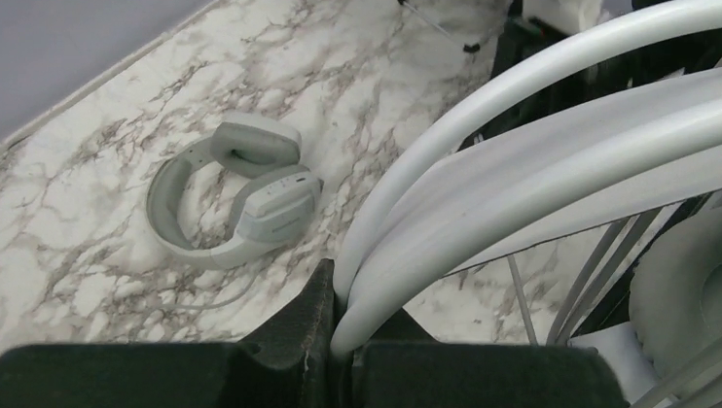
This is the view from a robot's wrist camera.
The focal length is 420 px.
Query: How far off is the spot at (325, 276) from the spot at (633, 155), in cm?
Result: Best guess: 8.1 centimeters.
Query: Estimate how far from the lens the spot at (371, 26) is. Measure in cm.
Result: It's roughly 66.6 centimeters from the lens.
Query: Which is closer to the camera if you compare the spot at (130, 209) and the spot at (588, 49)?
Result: Going with the spot at (588, 49).
